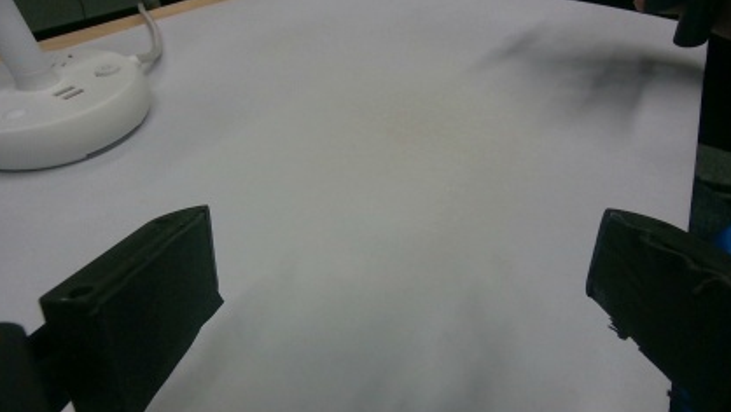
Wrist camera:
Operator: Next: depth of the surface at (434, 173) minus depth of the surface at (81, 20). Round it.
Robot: -118 cm.
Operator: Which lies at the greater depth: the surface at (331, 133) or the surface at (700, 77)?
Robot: The surface at (700, 77).
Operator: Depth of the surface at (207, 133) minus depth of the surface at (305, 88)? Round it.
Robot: -5 cm.
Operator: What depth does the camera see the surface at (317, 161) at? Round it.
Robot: 24 cm.
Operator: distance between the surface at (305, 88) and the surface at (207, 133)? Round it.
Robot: 9 cm.
